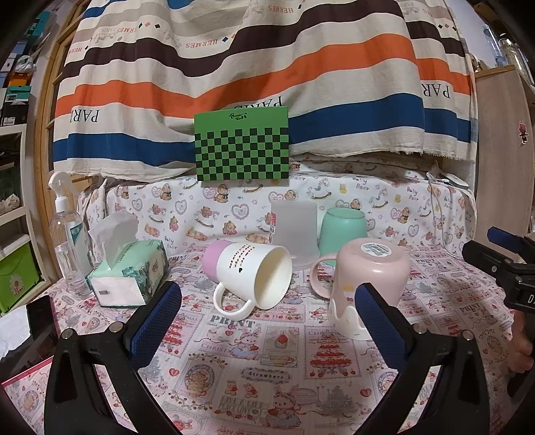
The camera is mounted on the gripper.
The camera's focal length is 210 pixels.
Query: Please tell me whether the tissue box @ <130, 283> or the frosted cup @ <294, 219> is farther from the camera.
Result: The frosted cup is further.
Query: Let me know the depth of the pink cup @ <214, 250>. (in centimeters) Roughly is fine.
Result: Around 28 centimeters.
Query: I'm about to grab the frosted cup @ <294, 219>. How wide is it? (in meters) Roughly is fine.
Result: About 0.09 meters.
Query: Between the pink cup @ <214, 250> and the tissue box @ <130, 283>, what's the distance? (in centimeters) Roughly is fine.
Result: They're about 13 centimeters apart.
